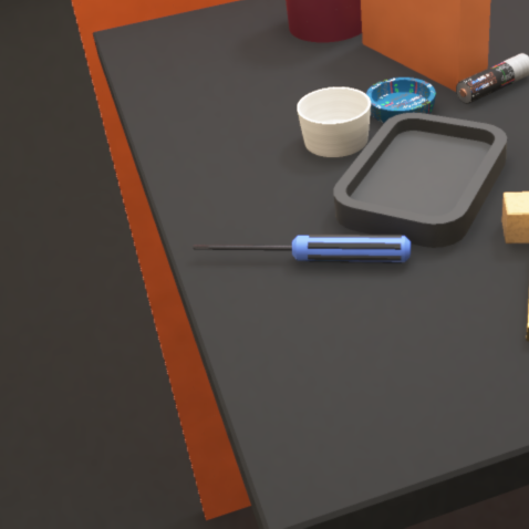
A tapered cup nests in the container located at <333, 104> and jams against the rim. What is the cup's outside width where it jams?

5.0 cm

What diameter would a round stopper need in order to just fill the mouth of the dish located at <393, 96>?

4.5 cm

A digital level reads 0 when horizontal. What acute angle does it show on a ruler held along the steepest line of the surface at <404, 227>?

90°

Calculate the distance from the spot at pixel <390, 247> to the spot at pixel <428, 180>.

8.2 cm

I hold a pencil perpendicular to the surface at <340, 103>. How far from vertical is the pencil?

84°

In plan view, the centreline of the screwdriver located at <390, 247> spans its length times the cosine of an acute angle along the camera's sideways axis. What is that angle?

9°

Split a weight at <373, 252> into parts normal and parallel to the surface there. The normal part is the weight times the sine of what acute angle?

21°

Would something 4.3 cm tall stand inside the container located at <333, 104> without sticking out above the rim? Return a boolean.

false

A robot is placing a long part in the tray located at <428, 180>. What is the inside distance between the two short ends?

10.7 cm

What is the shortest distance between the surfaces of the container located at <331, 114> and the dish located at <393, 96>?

1.3 cm

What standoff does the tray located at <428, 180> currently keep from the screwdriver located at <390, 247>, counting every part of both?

0.9 cm

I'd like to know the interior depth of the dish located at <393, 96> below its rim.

1.0 cm

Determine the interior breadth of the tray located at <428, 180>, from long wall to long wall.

7.2 cm

